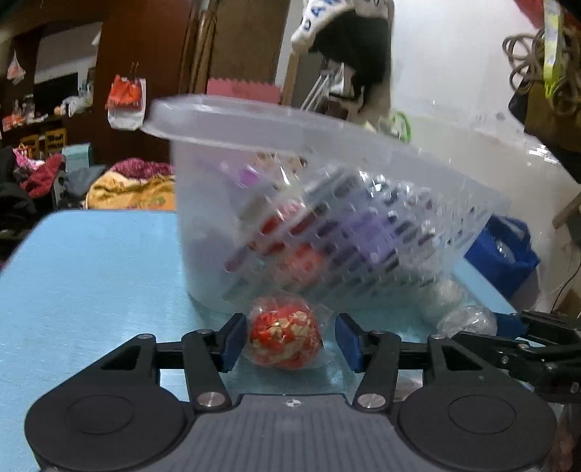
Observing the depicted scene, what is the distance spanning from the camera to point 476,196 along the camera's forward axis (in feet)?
0.501

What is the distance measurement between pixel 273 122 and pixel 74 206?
3.549 feet

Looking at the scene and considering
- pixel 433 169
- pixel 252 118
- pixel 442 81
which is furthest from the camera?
pixel 442 81

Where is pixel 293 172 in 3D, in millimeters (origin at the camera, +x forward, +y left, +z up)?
(125, -2, 41)

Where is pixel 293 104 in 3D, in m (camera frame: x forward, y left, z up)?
(2.329, -0.034, 1.487)

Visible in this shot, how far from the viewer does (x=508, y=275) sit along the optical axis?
1.559 ft

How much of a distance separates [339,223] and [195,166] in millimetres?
83

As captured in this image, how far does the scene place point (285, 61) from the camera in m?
2.221

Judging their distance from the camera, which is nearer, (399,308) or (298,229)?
(298,229)

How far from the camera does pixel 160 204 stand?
80.0cm

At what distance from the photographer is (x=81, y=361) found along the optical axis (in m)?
0.116

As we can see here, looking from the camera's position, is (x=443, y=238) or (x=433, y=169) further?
(x=443, y=238)

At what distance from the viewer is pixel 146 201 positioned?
81.3 cm

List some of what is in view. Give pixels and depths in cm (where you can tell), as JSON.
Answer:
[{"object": "clear slotted plastic basket", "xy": [326, 203]}, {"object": "blue table", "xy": [90, 272], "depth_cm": 17.4}]

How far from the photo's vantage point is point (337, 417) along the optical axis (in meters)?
0.057

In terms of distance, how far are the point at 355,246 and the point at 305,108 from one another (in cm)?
182.2

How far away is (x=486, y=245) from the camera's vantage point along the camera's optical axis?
0.539 meters

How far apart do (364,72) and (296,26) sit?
1742 mm
